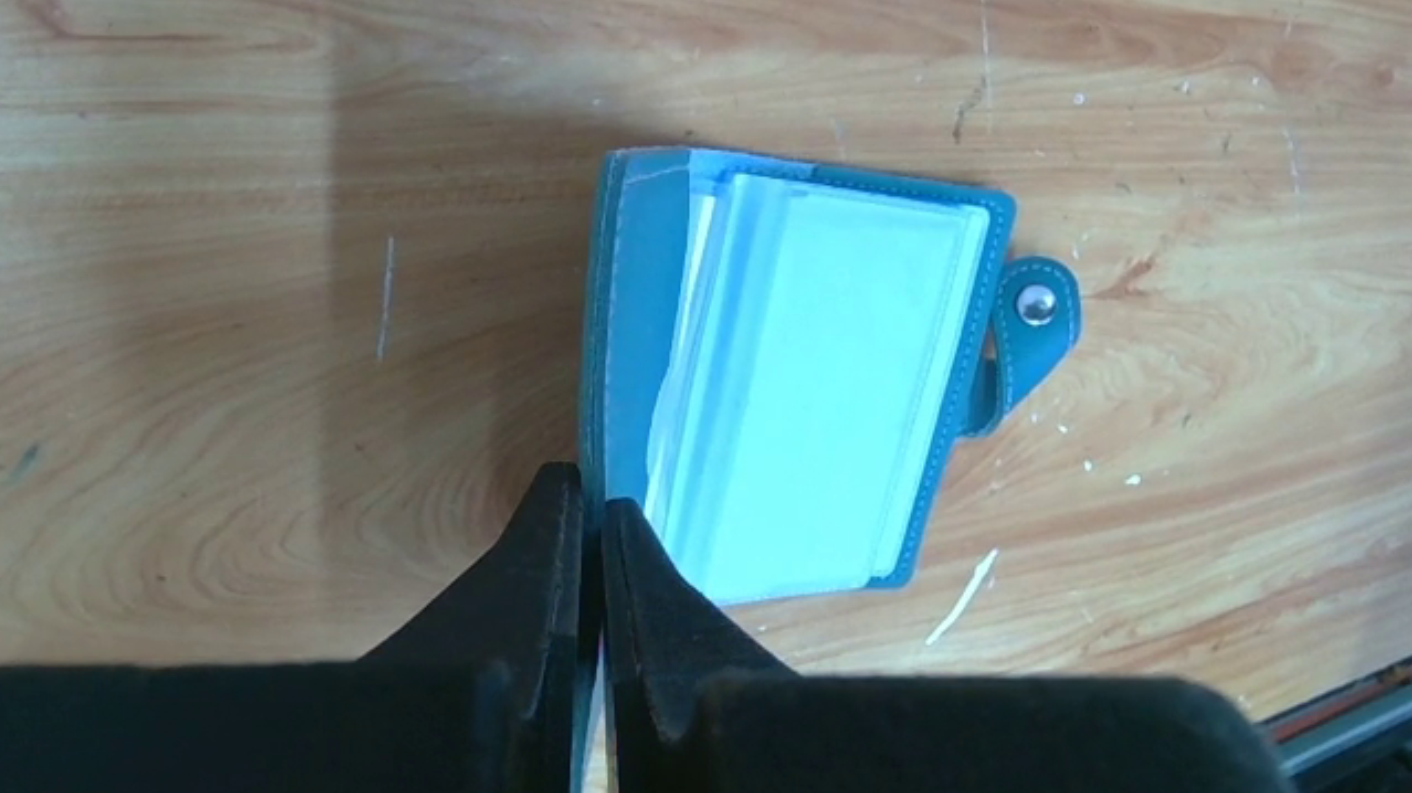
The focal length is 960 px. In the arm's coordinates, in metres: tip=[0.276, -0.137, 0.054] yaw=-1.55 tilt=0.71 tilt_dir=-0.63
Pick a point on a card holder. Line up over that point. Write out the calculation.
Card holder: at (805, 290)
Going straight down, the gripper lands at: (495, 417)
Error right in the image ≈ 0.061 m
Error up in the image ≈ 0.024 m
Image right, in the arm's axes = (cos(yaw), sin(yaw)) = (cos(-1.55), sin(-1.55)) = (0.021, -1.000)
Image up, in the arm's axes = (-sin(yaw), cos(yaw)) = (1.000, 0.021)
Move = error right × image right + error up × image up = 0.061 × (0.021, -1.000) + 0.024 × (1.000, 0.021) = (0.025, -0.060) m
Goal = tip + move = (0.276, -0.137) + (0.025, -0.060) = (0.301, -0.197) m
Length of the move = √(0.025² + (-0.060)²) = 0.065 m
Lined up before the move (within 0.02 m)? 0.065 ≥ 0.02, so no
